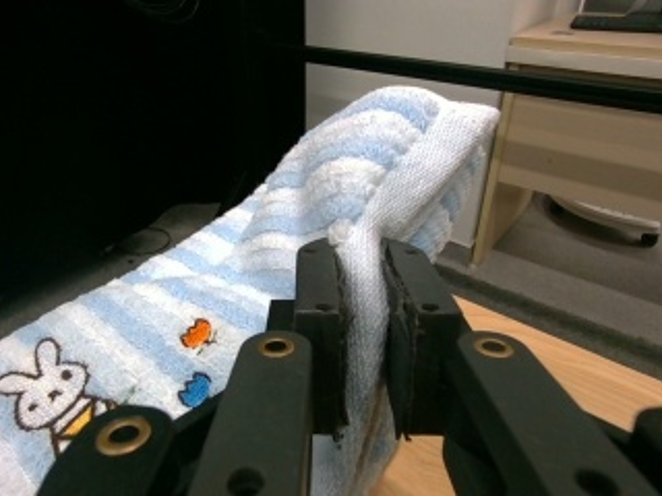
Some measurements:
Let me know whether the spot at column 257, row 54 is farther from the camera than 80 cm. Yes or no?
yes

